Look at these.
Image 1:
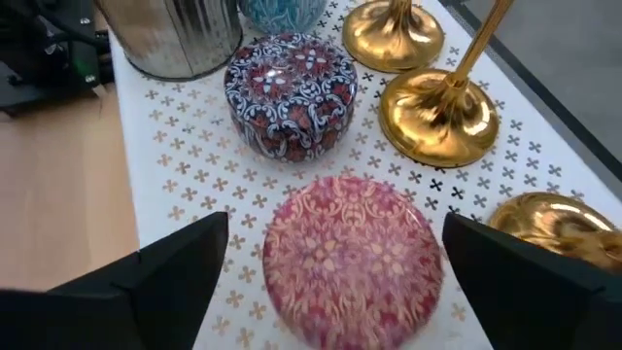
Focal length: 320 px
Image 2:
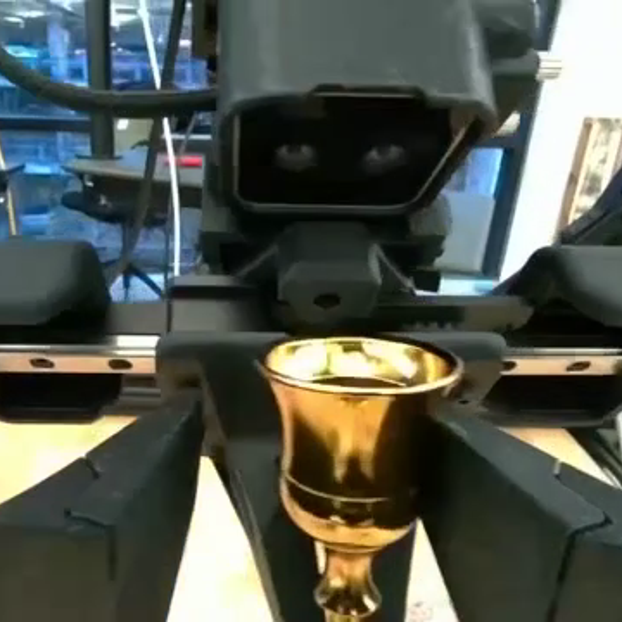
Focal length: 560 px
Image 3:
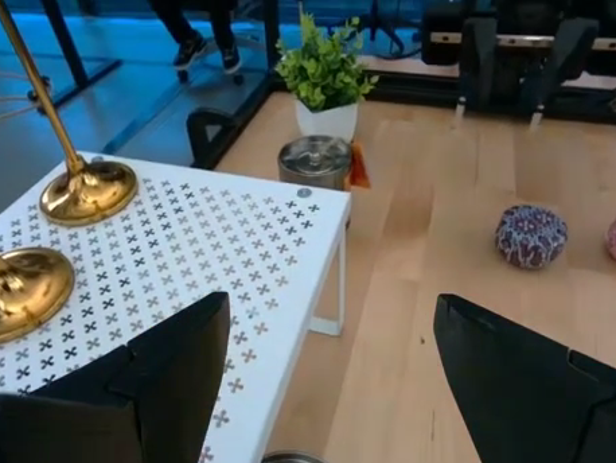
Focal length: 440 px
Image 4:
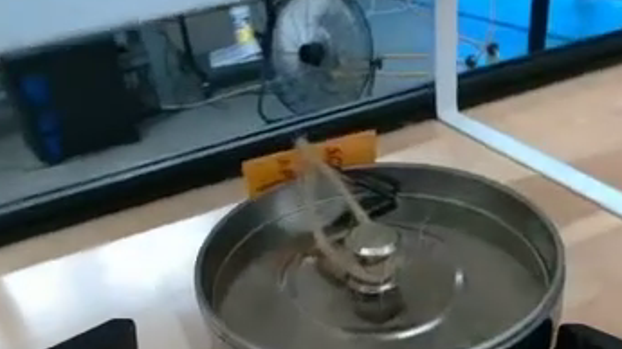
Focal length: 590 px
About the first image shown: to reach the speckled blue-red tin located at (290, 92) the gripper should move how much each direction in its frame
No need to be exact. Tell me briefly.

0.02 m to the left, 0.04 m up and 0.05 m forward to get there.

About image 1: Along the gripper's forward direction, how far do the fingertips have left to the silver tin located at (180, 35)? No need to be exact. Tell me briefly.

Around 0.09 m to go.

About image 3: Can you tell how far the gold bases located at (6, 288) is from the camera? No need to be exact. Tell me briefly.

The gold bases located at (6, 288) sits about 0.23 m away.

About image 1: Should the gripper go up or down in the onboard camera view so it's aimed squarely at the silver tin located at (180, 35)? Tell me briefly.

It has to go up to point at the silver tin located at (180, 35).

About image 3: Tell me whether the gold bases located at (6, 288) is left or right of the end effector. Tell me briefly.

Left!

